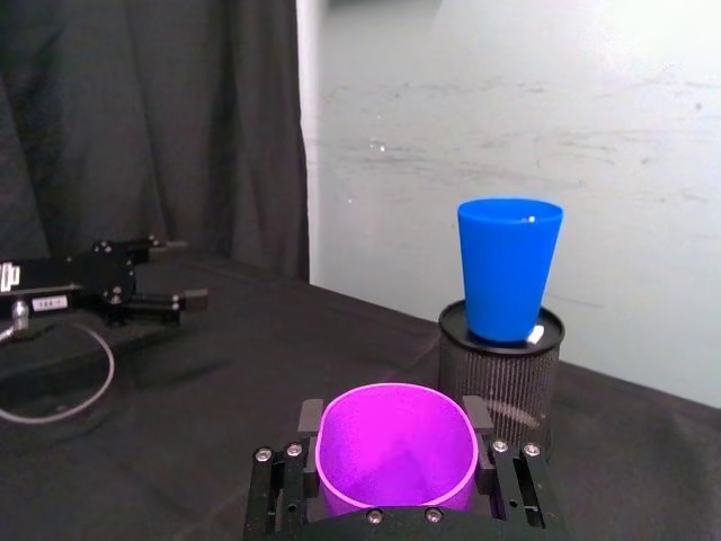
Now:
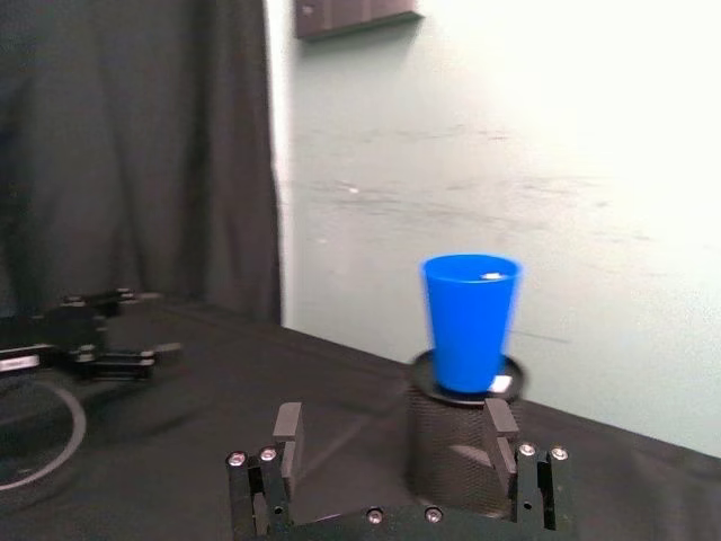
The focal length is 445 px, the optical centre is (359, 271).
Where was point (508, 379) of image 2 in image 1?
[544, 331]
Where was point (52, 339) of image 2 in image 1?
[82, 281]
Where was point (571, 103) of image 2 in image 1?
[619, 49]
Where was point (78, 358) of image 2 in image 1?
[110, 301]
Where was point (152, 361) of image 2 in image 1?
[179, 305]
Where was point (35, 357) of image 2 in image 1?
[66, 298]
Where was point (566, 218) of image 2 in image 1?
[606, 176]
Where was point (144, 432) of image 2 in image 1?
[174, 378]
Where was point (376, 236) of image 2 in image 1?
[405, 196]
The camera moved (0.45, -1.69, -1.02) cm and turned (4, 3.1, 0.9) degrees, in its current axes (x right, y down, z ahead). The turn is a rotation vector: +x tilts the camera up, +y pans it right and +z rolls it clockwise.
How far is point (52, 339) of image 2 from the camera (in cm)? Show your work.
Same point in image 1: (82, 281)
Lens distortion: small
Corrected for the turn = (82, 281) rotated by (-4, -3.1, -0.9) degrees = (46, 318)
Parallax in y = 318 - 339 = -21 px
Pixels from centre = 318 - 271 = 47 px
Depth = (focal length × move down - pixels from centre × move ahead) / parallax = (445 × (-1.69) - 47 × (-1.02)) / (-21) = (-752.05 - (-47.94)) / (-21) = -704.11 / (-21) = 33.5 cm
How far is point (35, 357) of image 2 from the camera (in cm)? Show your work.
Same point in image 1: (66, 298)
Lens distortion: small
Corrected for the turn = (66, 298) rotated by (-4, -3.1, -0.9) degrees = (29, 336)
Parallax in y = 336 - 357 = -21 px
Pixels from centre = 336 - 271 = 65 px
Depth = (focal length × move down - pixels from centre × move ahead) / parallax = (445 × (-1.69) - 65 × (-1.02)) / (-21) = (-752.05 - (-66.3)) / (-21) = -685.75 / (-21) = 32.7 cm
